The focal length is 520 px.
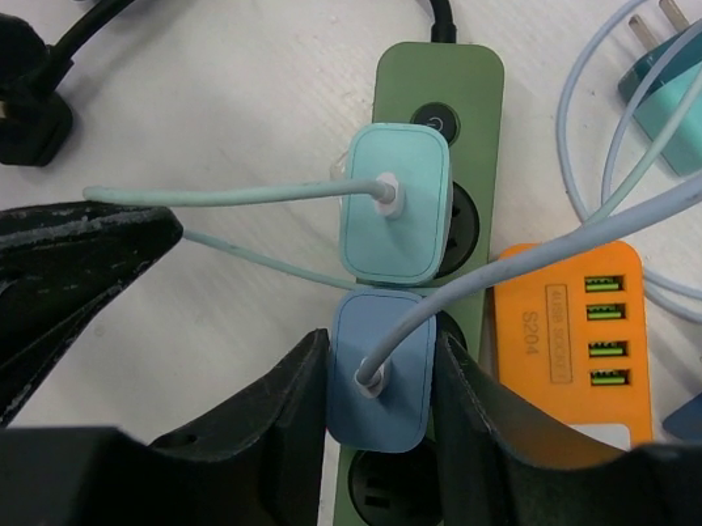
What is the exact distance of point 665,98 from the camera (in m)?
0.170

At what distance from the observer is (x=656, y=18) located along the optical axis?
0.196m

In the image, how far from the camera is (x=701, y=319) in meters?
0.183

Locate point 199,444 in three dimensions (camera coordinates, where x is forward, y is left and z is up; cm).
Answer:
(7.2, 2.1, -2.5)

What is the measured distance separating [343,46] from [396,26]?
0.076 feet

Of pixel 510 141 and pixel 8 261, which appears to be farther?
pixel 510 141

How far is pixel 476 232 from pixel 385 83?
6.2 centimetres

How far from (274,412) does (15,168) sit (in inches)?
8.72

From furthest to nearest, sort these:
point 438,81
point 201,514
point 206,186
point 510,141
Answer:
point 206,186, point 510,141, point 438,81, point 201,514

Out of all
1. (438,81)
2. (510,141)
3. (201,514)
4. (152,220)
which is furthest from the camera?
(510,141)

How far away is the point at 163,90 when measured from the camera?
0.234 m

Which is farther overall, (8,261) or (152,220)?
(152,220)

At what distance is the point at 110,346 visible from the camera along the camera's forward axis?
0.230 meters

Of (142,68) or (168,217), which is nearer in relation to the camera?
(168,217)

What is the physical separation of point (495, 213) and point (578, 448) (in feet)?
0.568

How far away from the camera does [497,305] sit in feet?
0.561

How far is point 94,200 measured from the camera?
0.113 m

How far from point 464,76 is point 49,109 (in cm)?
17.4

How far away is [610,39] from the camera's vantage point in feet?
0.652

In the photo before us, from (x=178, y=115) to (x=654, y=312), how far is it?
212mm

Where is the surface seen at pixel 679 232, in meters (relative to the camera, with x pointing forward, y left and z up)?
(0.189, -0.126, 0.012)

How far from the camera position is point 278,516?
79 mm

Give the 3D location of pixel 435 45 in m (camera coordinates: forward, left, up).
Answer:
(0.183, -0.030, 0.077)
